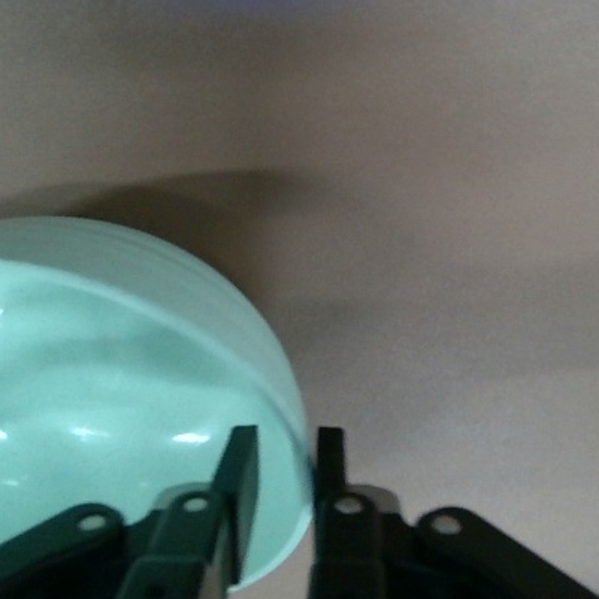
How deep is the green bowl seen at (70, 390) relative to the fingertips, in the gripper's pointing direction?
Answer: About 26 mm.
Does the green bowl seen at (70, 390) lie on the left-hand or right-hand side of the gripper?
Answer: Left.
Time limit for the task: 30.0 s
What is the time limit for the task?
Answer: 30.0 s
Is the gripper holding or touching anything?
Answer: Its jaws are on either side of the rim of a pale green bowl, and seem to be gripping or about to grip it.
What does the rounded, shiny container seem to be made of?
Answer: Smooth, glossy plastic or ceramic
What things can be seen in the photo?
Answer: A pale green bowl, the two black jaws of a gripper, and a plain greyish surface.
